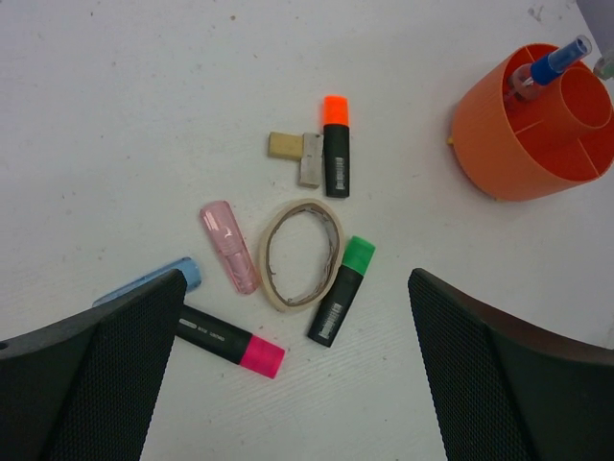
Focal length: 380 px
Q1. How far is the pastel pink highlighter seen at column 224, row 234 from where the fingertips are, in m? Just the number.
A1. 0.188

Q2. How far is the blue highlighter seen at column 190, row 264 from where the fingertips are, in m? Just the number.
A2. 0.186

